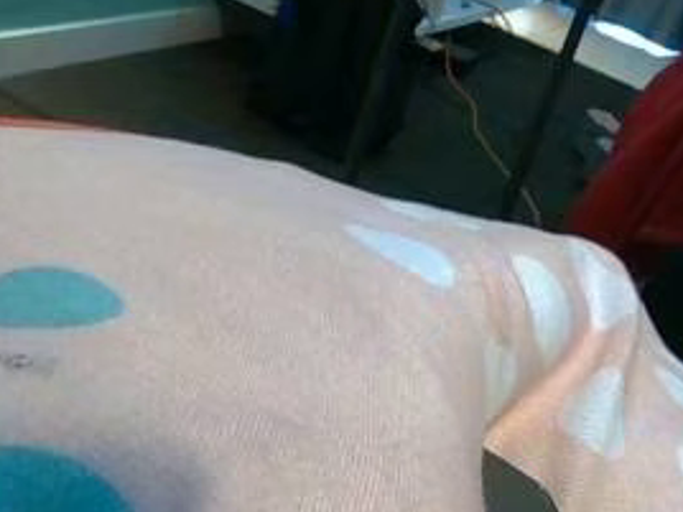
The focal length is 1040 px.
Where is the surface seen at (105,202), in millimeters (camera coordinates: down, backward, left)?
(-4, -86, 20)

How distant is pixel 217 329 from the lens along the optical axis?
7.1 centimetres

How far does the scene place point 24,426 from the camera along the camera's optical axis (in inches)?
2.57

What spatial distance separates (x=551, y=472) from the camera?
10.8 cm

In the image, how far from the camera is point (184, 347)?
69mm

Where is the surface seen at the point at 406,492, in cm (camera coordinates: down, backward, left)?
(1.5, -6.3, -0.4)

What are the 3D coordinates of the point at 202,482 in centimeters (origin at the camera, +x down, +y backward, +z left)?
(1.4, -6.1, 0.8)

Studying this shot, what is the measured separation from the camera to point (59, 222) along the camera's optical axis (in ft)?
0.274

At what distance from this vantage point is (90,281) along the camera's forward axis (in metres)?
0.076

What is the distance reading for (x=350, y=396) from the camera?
0.067 metres

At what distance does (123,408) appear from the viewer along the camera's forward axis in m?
0.065

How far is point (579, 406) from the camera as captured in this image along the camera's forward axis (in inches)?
4.66
